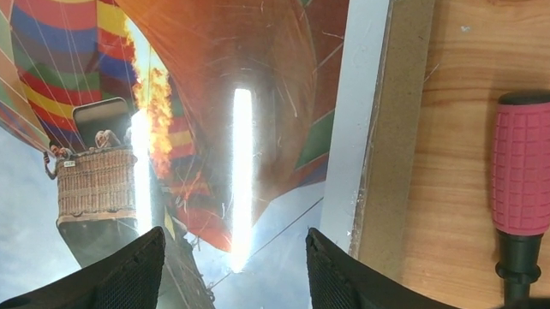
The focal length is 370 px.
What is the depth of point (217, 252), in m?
0.213
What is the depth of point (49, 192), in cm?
24.8
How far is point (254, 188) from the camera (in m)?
0.193
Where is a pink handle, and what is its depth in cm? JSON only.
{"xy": [529, 129], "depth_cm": 12.8}
